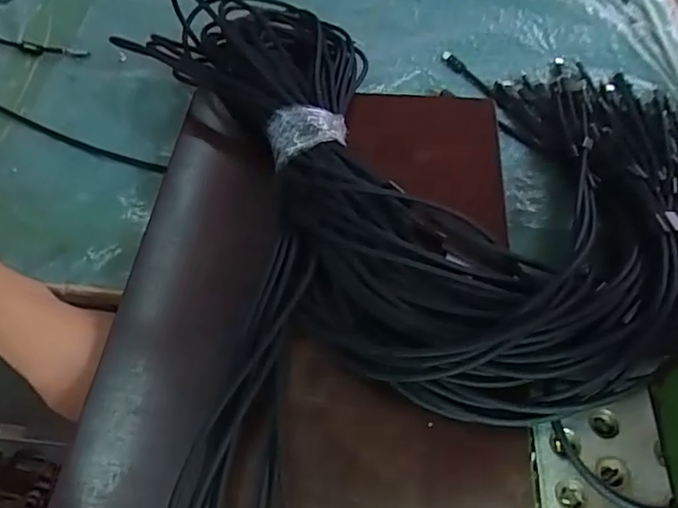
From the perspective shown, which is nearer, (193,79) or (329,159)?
(329,159)

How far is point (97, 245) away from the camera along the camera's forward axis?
0.407m

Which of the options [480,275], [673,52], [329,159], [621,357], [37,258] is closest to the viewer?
[621,357]

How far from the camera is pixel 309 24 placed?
19.64 inches

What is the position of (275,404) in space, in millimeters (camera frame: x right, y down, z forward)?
(-33, 77, 301)

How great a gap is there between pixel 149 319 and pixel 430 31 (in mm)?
354

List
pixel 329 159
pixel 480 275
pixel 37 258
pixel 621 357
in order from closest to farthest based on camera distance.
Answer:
pixel 621 357 → pixel 480 275 → pixel 329 159 → pixel 37 258

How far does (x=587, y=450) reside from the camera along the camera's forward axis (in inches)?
11.27

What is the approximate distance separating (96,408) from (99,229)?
12.4 cm

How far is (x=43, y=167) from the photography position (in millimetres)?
449

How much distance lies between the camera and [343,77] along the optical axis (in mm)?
454

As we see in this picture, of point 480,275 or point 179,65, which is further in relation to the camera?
point 179,65

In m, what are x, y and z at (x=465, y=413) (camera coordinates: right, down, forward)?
(0.064, 0.080, 0.292)

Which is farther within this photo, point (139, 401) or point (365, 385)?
point (139, 401)

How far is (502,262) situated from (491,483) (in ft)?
0.398

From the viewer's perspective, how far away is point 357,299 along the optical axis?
0.316 m

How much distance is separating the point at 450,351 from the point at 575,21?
1.279 feet

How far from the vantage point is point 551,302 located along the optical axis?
0.287 meters

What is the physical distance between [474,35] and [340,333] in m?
0.337

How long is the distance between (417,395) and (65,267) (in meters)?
0.253

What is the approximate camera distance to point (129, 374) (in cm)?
37.8

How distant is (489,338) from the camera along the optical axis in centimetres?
28.4

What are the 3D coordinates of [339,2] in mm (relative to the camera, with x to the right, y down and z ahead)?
(0, -241, 556)
